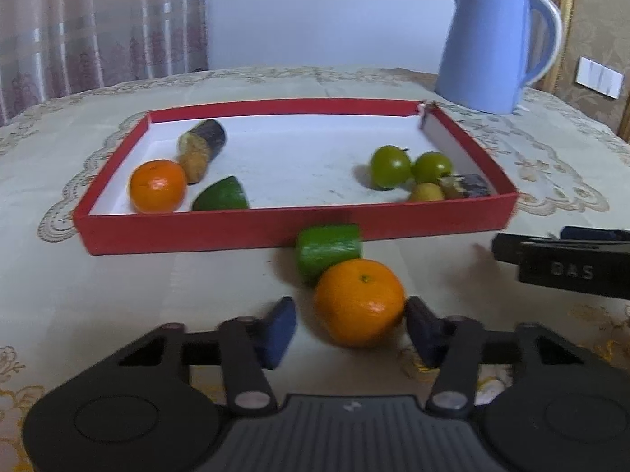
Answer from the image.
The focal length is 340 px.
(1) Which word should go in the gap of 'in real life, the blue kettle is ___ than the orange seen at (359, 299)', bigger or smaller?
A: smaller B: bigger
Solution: B
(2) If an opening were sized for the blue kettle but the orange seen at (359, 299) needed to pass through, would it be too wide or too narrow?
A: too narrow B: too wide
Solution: B
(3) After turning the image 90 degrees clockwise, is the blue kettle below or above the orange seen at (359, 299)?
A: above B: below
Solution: B
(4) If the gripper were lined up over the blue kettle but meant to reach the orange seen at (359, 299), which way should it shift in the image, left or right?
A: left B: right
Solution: A
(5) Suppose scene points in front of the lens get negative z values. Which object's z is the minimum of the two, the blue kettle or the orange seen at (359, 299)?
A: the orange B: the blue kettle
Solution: B
